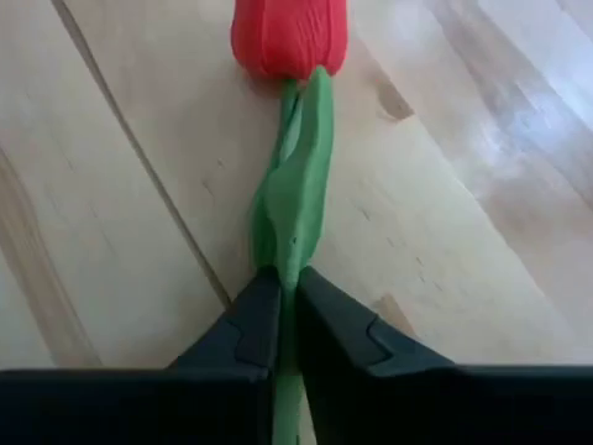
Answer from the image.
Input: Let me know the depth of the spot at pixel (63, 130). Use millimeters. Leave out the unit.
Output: 113
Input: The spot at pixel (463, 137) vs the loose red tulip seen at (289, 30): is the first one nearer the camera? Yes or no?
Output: no
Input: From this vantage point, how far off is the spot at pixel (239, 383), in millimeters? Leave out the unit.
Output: 34
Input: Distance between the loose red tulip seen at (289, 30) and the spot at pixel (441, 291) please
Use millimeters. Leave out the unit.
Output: 88
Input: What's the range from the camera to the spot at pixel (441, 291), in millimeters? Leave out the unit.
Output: 127
